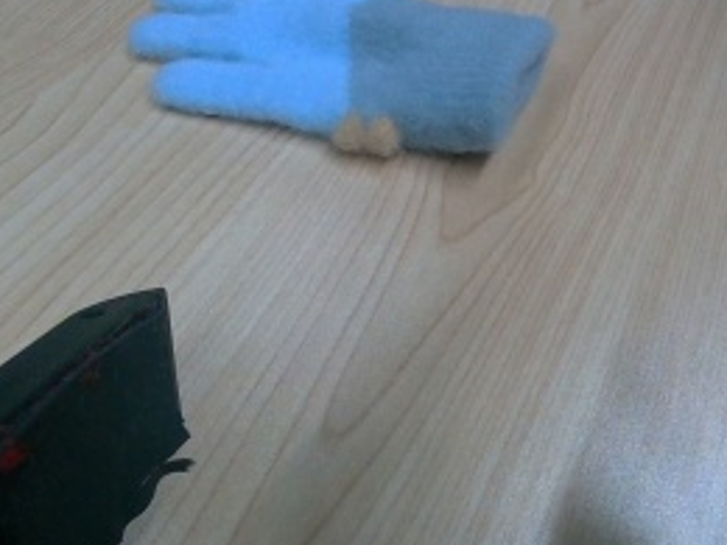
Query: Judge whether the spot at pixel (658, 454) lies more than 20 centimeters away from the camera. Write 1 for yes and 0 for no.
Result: 0
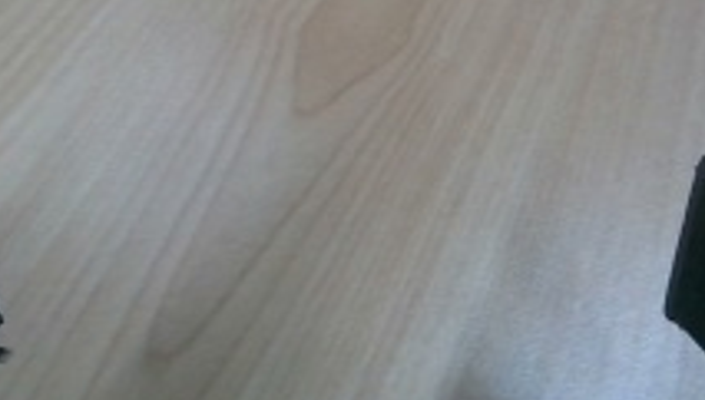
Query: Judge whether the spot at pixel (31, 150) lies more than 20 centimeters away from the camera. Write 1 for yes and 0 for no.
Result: 0
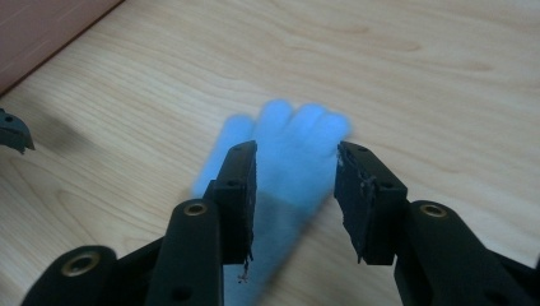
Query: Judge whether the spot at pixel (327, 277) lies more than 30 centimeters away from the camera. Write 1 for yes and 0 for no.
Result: 0
